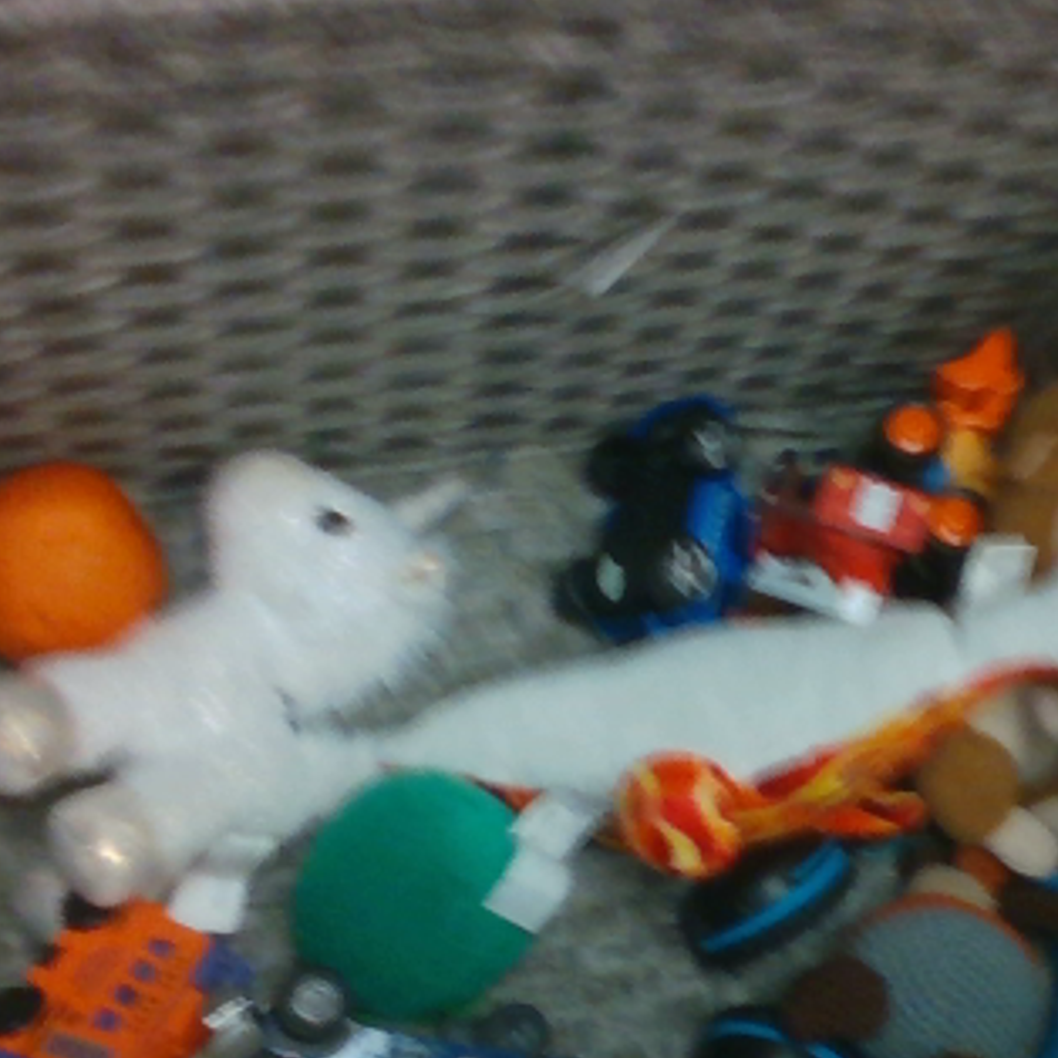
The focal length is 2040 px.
From which side should air be blown at the toy car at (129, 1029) to move it toward the photo's middle, right or left? -> left
If the toy car started tipping sideways toward the green ball, which side of the toy car, right or left as the camera sees it, would need a brace? -> right
